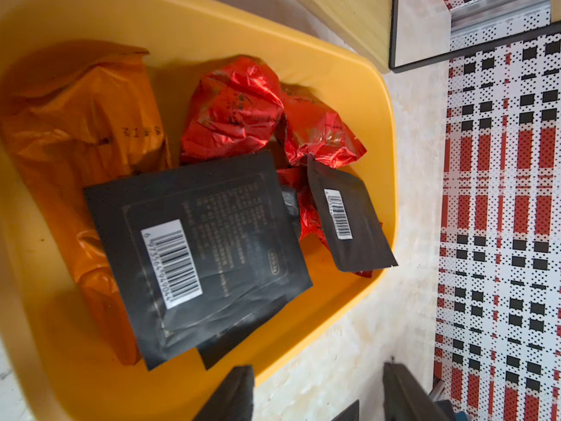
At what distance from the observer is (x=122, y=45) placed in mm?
133

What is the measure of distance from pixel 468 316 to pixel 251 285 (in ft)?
1.993

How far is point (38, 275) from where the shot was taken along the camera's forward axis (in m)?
0.139

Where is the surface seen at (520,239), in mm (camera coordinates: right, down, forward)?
(464, 52, 493)

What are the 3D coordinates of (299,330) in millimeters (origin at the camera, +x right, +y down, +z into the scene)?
(12, 69, 171)

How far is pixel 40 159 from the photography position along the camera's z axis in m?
0.134

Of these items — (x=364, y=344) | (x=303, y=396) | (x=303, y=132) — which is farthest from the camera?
(x=364, y=344)

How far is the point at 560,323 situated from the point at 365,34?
0.575m

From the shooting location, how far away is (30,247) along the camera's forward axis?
0.137 metres

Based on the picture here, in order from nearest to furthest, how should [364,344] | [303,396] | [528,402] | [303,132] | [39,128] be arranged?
[39,128] < [303,132] < [303,396] < [364,344] < [528,402]

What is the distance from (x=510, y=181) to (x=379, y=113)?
45.6cm

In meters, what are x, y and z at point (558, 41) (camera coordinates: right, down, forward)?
(0.494, -0.281, 0.452)

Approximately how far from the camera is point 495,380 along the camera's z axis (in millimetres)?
526

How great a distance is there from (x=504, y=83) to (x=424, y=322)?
460 mm

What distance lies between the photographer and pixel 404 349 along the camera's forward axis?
1.421 ft

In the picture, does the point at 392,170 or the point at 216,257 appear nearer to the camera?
the point at 216,257

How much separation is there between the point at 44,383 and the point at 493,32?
29.79 inches

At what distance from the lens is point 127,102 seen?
0.137 m

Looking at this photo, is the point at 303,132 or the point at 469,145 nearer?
the point at 303,132

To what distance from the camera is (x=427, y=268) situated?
0.491 meters

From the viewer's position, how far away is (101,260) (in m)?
0.147

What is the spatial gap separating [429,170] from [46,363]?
519mm
